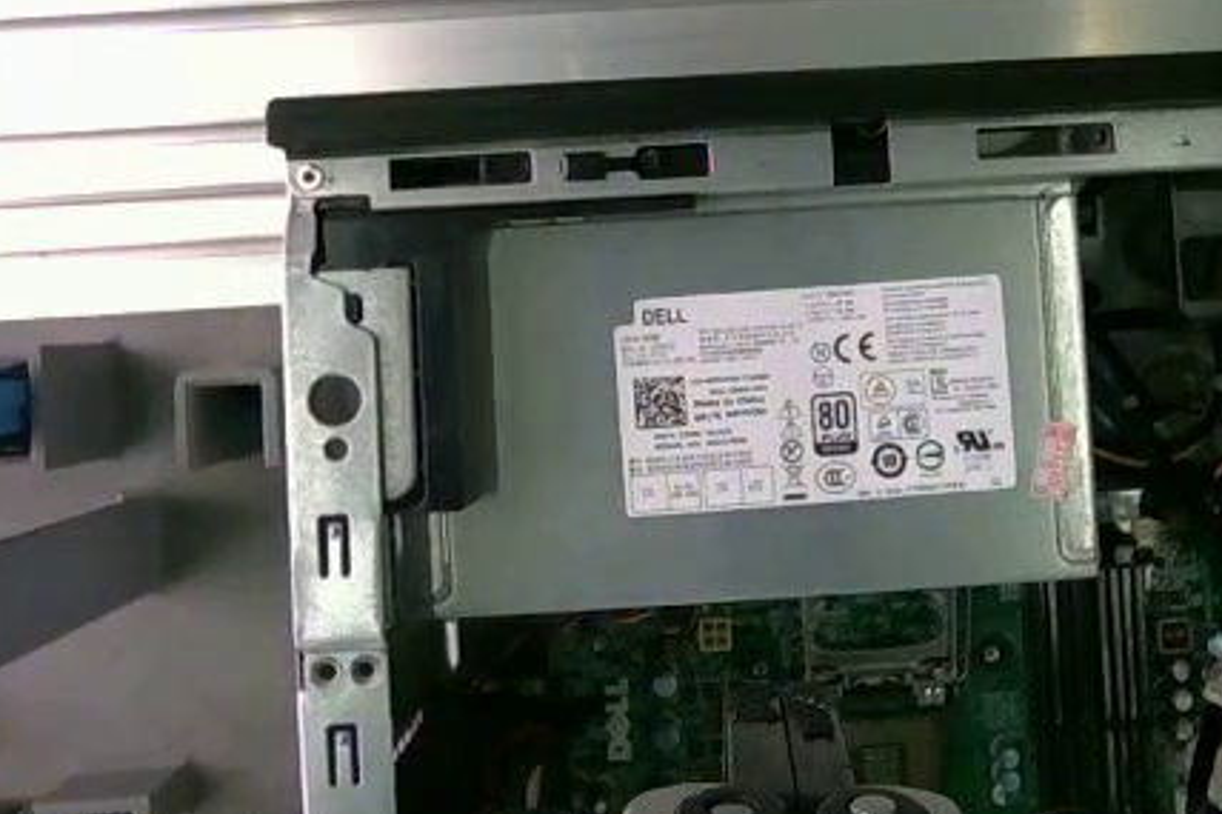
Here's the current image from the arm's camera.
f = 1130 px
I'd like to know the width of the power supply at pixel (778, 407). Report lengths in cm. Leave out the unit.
7.5
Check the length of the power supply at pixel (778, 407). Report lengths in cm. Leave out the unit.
11.6
